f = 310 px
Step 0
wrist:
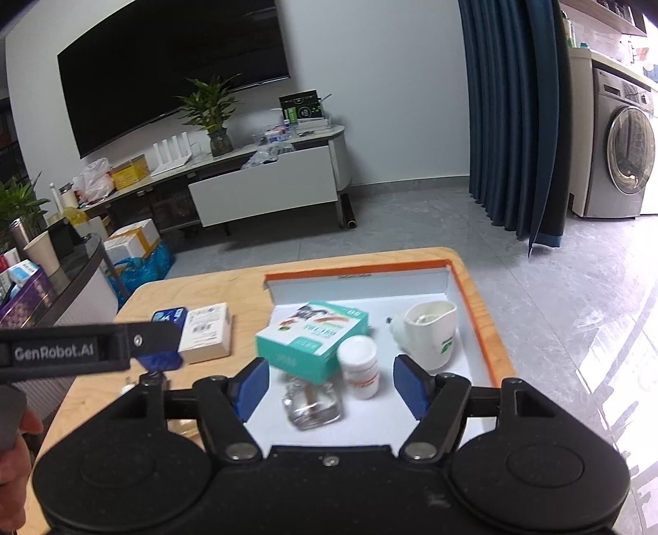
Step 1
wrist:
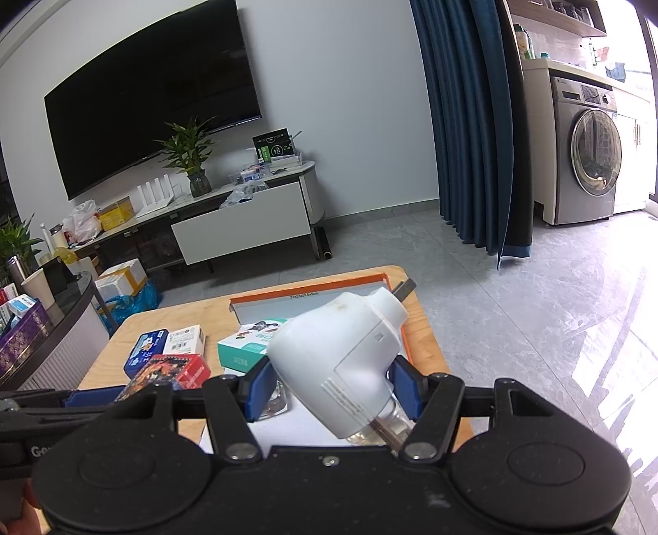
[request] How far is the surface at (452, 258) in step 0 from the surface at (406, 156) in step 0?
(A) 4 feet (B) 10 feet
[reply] (A) 4 feet
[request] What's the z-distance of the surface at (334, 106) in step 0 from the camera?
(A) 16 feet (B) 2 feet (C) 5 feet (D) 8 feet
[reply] (C) 5 feet
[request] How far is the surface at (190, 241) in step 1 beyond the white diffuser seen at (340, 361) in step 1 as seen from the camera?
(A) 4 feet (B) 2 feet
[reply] (A) 4 feet
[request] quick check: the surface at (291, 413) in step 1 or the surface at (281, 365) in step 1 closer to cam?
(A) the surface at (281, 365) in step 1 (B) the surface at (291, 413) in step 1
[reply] (A) the surface at (281, 365) in step 1
